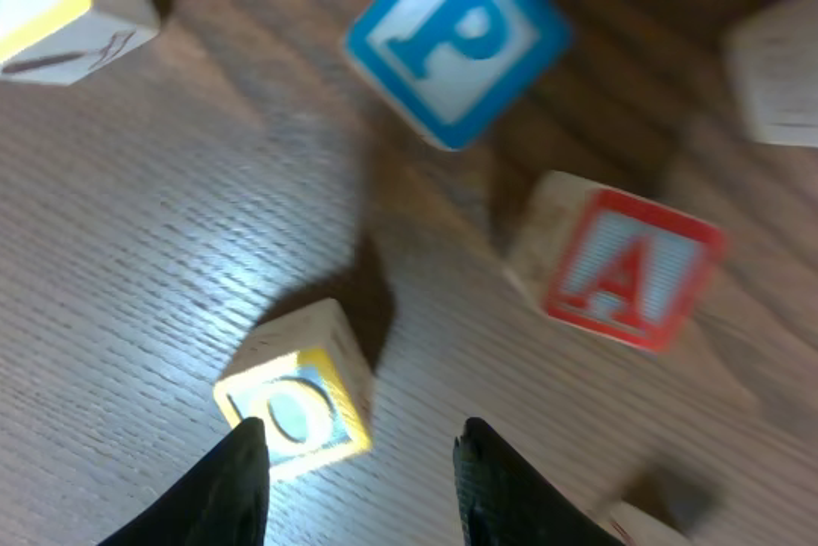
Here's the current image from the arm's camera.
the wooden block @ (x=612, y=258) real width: 4 cm
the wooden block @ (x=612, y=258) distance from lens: 10 cm
